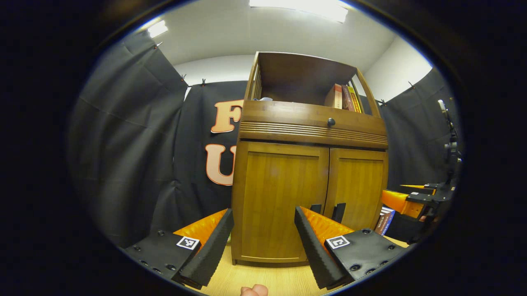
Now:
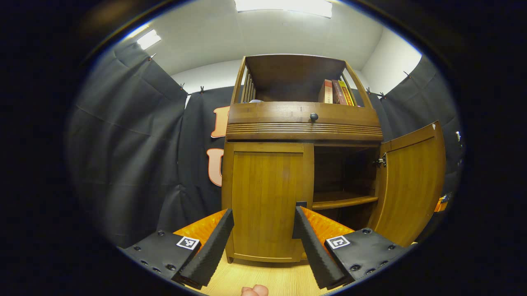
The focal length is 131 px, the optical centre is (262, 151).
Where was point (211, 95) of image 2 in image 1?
[212, 88]
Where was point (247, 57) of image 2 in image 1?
[260, 53]
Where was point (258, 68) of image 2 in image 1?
[269, 65]
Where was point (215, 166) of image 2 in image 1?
[214, 163]
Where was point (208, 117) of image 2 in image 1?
[209, 111]
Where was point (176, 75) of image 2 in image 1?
[178, 66]
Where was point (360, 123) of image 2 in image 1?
[369, 131]
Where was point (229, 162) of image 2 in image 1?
[242, 162]
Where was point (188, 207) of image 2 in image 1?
[183, 205]
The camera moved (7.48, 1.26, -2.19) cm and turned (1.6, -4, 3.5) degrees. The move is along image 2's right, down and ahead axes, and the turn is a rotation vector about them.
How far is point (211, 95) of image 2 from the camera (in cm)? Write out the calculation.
Same point in image 1: (212, 88)
Lens distortion: too large to triangulate
Depth by eye ~ 111.6 cm
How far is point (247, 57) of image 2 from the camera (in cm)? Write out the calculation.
Same point in image 1: (260, 53)
Lens distortion: too large to triangulate
Depth by eye ~ 57.1 cm
